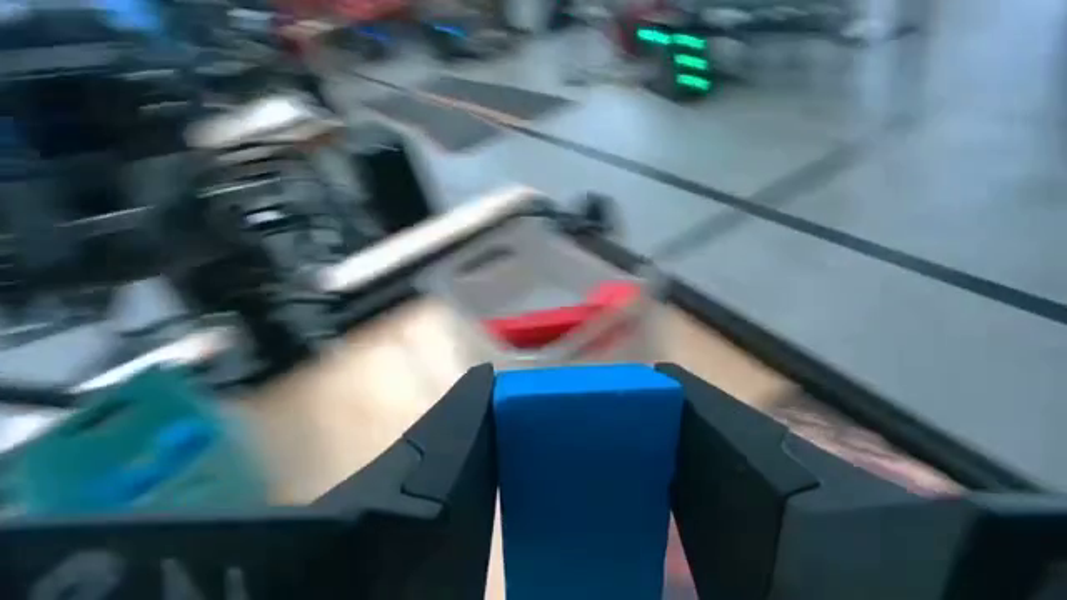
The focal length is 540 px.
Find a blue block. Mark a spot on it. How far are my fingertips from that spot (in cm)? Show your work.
Where the fingertips would meet: at (583, 387), depth ≈ 10.9 cm
Blue block: at (587, 437), depth ≈ 8.4 cm
Forward = object depth - fingertip depth = 8.4 - 10.9 = -2.5 cm
Right of the fingertips ≈ -0.2 cm
Down from the fingertips ≈ 0.4 cm
Distance = √(forward² + right² + down²) = √((-2.5)² + (-0.2)² + 0.4²) = 2.5 cm
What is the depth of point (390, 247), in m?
0.748
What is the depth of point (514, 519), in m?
0.088
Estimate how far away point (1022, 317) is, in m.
1.402
